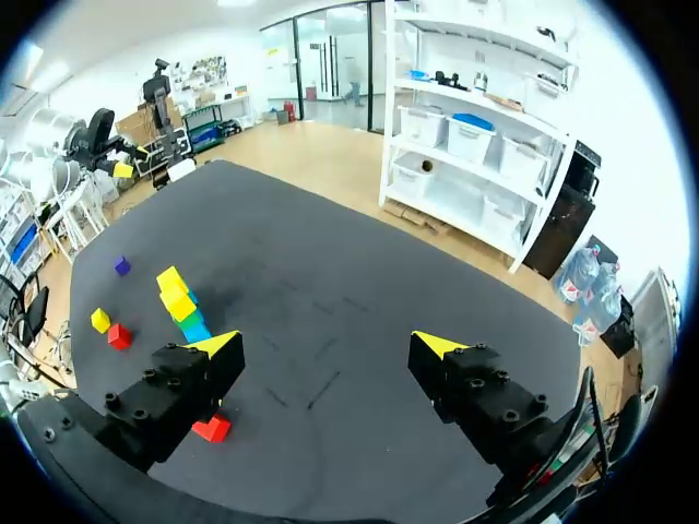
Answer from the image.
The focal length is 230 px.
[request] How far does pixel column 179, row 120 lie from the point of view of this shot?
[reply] 227 cm
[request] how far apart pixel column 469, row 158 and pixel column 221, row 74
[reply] 389 cm
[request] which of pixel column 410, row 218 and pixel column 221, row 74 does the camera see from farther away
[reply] pixel column 221, row 74
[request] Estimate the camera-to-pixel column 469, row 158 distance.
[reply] 108 cm
